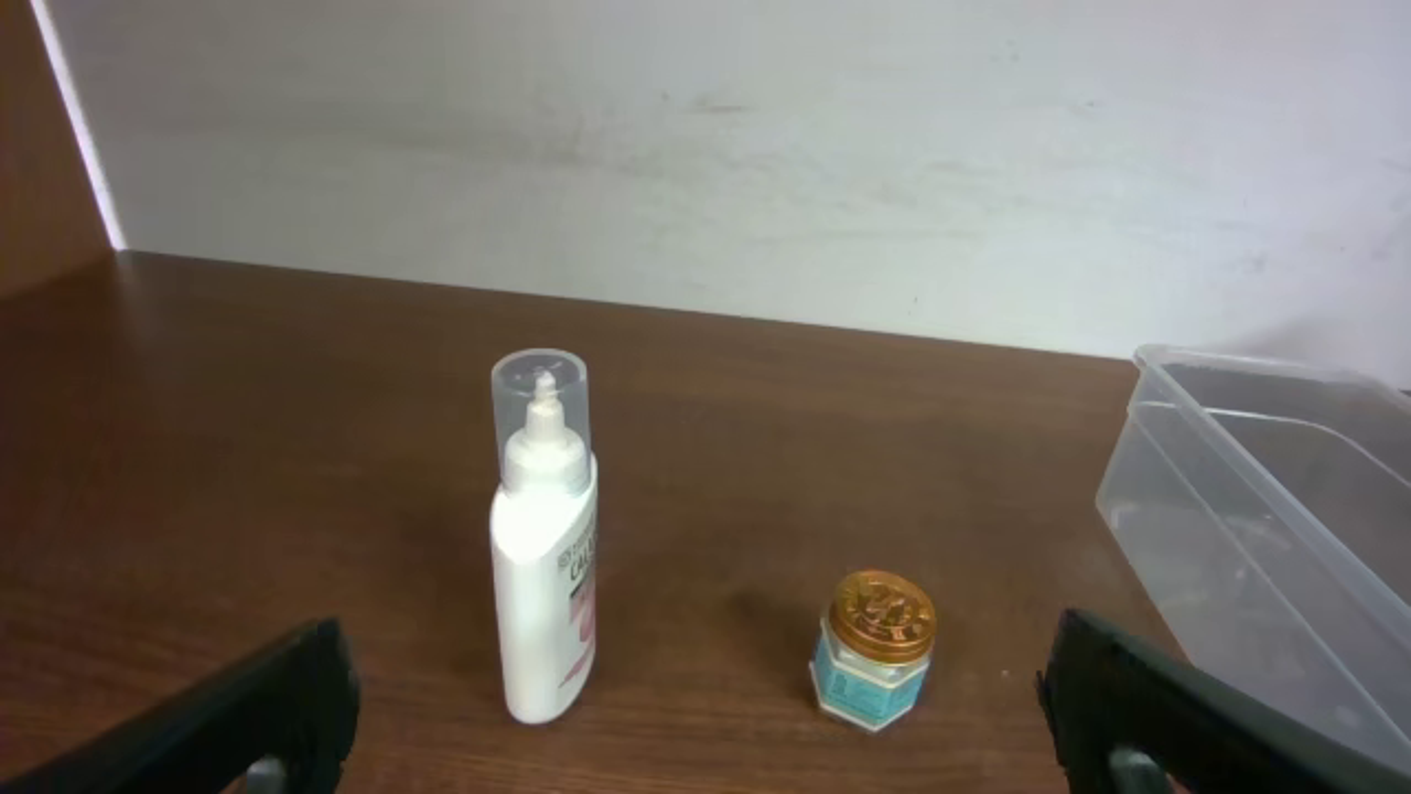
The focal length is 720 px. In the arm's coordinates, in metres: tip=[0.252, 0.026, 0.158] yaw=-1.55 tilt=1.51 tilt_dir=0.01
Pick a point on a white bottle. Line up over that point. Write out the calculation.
White bottle: at (545, 497)
Where the gripper would land: below the picture
Error right in the picture ≈ -0.044 m
Error up in the picture ≈ 0.115 m
Picture right, in the arm's axes = (cos(yaw), sin(yaw)) = (cos(-1.55), sin(-1.55)) = (0.021, -1.000)
Picture up, in the arm's axes = (-sin(yaw), cos(yaw)) = (1.000, 0.021)
Move = error right × picture right + error up × picture up = -0.044 × (0.021, -1.000) + 0.115 × (1.000, 0.021) = (0.114, 0.046) m
Goal = tip + move = (0.252, 0.026) + (0.114, 0.046) = (0.366, 0.072) m
Distance to move = √(0.114² + 0.046²) = 0.123 m
Lined up already (within 0.02 m)? 0.123 ≥ 0.02, so no
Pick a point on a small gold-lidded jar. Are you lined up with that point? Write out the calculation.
Small gold-lidded jar: at (869, 664)
Where the gripper would land: below the picture
Error right in the picture ≈ 0.074 m
Error up in the picture ≈ 0.115 m
Picture right, in the arm's axes = (cos(yaw), sin(yaw)) = (cos(-1.55), sin(-1.55)) = (0.021, -1.000)
Picture up, in the arm's axes = (-sin(yaw), cos(yaw)) = (1.000, 0.021)
Move = error right × picture right + error up × picture up = 0.074 × (0.021, -1.000) + 0.115 × (1.000, 0.021) = (0.117, -0.072) m
Goal = tip + move = (0.252, 0.026) + (0.117, -0.072) = (0.369, -0.046) m
Distance to move = √(0.117² + (-0.072)²) = 0.137 m
Lined up (within 0.02 m)? 0.137 ≥ 0.02, so no
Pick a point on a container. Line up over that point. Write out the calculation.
Container: at (1257, 484)
Where the gripper would land: below the picture
Error right in the picture ≈ 0.239 m
Error up in the picture ≈ 0.173 m
Picture right, in the arm's axes = (cos(yaw), sin(yaw)) = (cos(-1.55), sin(-1.55)) = (0.021, -1.000)
Picture up, in the arm's axes = (-sin(yaw), cos(yaw)) = (1.000, 0.021)
Move = error right × picture right + error up × picture up = 0.239 × (0.021, -1.000) + 0.173 × (1.000, 0.021) = (0.178, -0.235) m
Goal = tip + move = (0.252, 0.026) + (0.178, -0.235) = (0.430, -0.209) m
Distance to move = √(0.178² + (-0.235)²) = 0.295 m
Lined up already (within 0.02 m)? 0.295 ≥ 0.02, so no
